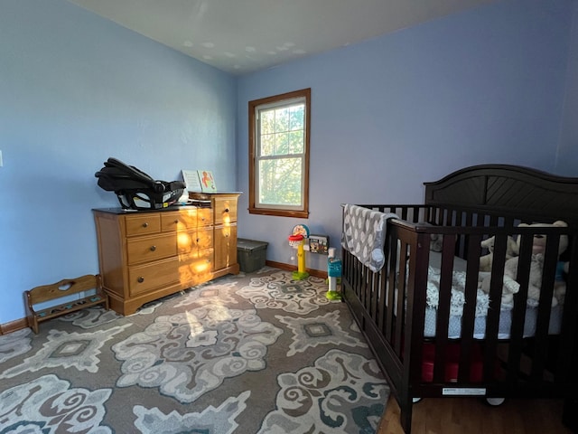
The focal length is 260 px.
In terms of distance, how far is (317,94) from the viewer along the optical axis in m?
2.91

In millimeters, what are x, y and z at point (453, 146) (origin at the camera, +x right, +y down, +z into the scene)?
(1407, -605, 2254)

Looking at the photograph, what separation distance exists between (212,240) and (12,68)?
1.94 metres

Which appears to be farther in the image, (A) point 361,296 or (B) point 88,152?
(B) point 88,152

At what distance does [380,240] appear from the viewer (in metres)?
1.34

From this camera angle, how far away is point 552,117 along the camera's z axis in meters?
1.90

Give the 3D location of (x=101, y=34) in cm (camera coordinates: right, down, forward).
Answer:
(-158, -153, 222)

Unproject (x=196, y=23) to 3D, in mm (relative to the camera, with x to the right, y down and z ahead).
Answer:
(-810, -1688, 2311)

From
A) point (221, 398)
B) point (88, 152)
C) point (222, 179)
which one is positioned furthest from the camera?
point (222, 179)

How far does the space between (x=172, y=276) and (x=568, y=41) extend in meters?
3.52

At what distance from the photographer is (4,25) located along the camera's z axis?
176cm

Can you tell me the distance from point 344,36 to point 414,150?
127 centimetres

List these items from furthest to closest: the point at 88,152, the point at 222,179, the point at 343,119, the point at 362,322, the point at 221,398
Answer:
the point at 222,179 → the point at 343,119 → the point at 88,152 → the point at 362,322 → the point at 221,398

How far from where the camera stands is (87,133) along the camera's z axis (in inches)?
86.6

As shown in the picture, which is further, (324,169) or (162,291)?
(324,169)

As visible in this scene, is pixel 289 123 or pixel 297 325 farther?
pixel 289 123

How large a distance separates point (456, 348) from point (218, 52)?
10.7ft

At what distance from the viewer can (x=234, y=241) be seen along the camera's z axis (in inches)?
121

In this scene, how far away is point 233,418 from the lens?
1.17 m

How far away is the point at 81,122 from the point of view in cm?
216

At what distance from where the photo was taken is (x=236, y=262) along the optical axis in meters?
3.13

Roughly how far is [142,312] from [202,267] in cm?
69

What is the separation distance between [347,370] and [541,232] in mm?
1130
